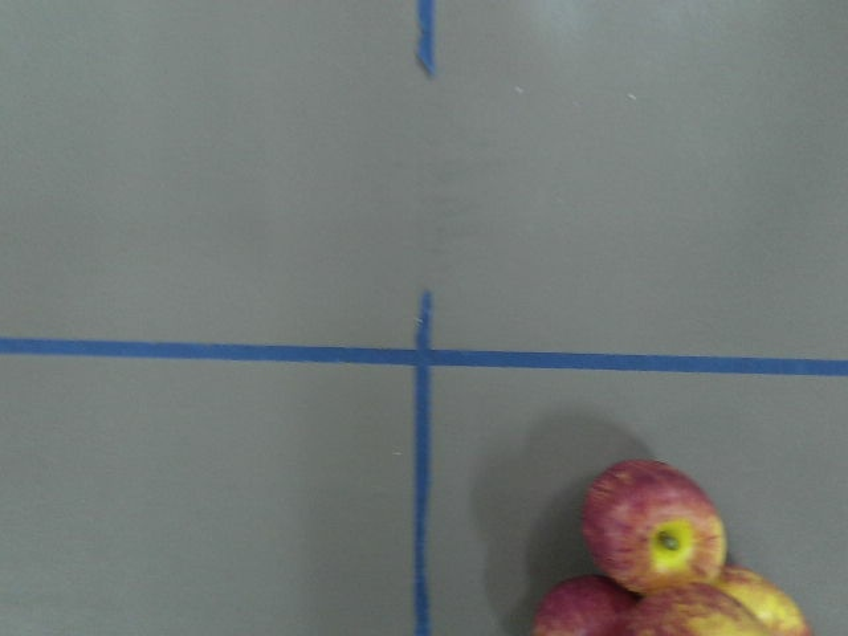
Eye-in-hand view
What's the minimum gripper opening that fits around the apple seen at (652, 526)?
6.9cm.

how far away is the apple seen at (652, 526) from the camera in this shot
31.8cm.

